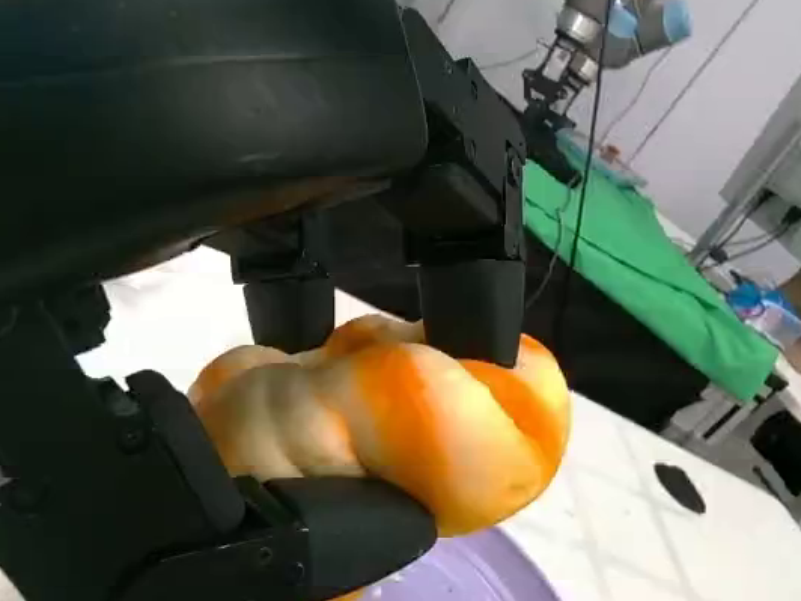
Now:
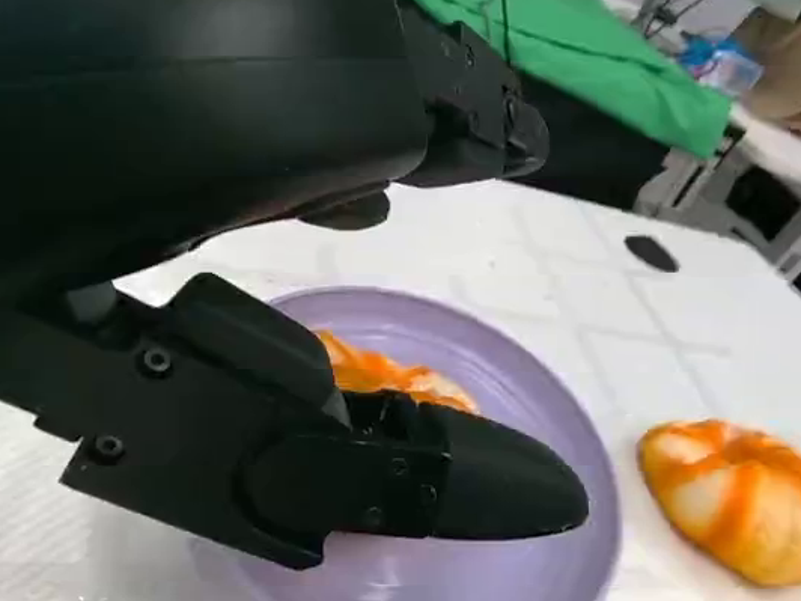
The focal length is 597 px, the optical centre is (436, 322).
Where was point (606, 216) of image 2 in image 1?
[638, 436]
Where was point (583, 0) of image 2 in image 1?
[646, 224]
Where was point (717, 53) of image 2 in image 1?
[765, 301]
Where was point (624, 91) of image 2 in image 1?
[675, 318]
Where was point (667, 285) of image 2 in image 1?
[692, 527]
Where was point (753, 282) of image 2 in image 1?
[781, 544]
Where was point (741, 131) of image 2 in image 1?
[783, 383]
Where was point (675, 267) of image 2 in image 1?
[701, 507]
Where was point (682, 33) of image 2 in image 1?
[732, 273]
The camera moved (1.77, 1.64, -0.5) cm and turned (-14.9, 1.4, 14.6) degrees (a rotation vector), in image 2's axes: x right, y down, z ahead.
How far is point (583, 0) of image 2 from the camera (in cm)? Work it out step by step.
In image 1: (646, 224)
Lens distortion: small
Corrected for the turn = (646, 224) rotated by (14.9, -1.4, -14.6) degrees = (594, 2)
Shift in x = 594 - 583 = 11 px
Pixels from centre = 594 - 436 = 158 px
Depth = (focal length × move right - pixels from centre × move ahead) / shift = (597 × 1.77 - 158 × (-0.5)) / 11 = (1056.69 - (-79)) / 11 = 1135.69 / 11 = 103.2 cm
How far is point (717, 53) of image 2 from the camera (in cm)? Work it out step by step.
In image 1: (765, 301)
Lens distortion: small
Corrected for the turn = (765, 301) rotated by (14.9, -1.4, -14.6) degrees = (729, 57)
Shift in x = 729 - 717 = 12 px
Pixels from centre = 729 - 436 = 293 px
Depth = (focal length × move right - pixels from centre × move ahead) / shift = (597 × 1.77 - 293 × (-0.5)) / 12 = (1056.69 - (-146.5)) / 12 = 1203.19 / 12 = 100.3 cm
